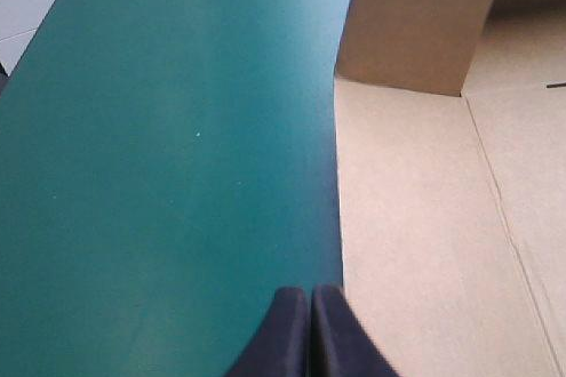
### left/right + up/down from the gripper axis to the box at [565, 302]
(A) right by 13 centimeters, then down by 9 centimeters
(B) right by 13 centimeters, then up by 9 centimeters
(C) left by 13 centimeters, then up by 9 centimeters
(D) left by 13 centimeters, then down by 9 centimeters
A

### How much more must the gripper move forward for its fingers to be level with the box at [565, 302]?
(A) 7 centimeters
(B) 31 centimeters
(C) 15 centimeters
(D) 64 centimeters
C

